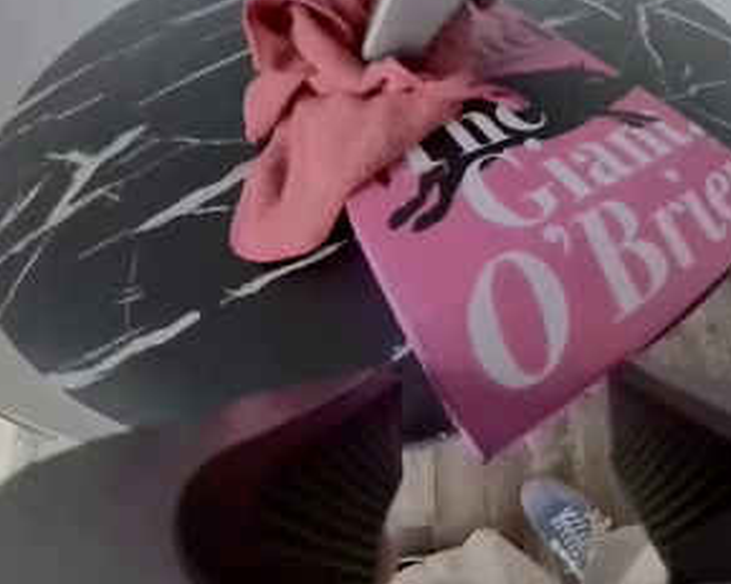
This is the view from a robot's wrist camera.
[request] How far is point [694, 97] from point [147, 180] in inches? Tell me briefly.
[reply] Best guess: 14.3 in.
[request] Give me the depth of point [147, 180]. Measure in inches. Tell me briefly.
[reply] Depth: 8.9 in.
[request] From the camera, how far is point [332, 279] in inches? Tell me briefly.
[reply] Maybe 6.5 in.
[request] How far into the scene is point [694, 97], counting from the camera in inches? Answer in a sentence.
[reply] Its depth is about 6.6 in.
[request] Find which of point [497, 385] and point [269, 357] lies farther from the camera. Tell me briefly.
[reply] Looks like point [269, 357].
[request] What's the depth of point [284, 120] in this frame in inches? Tell me briefly.
[reply] Estimated at 7.0 in.
[request] What's the depth of point [466, 79] in this frame in inches? Answer in a sentence.
[reply] It's about 6.0 in away.
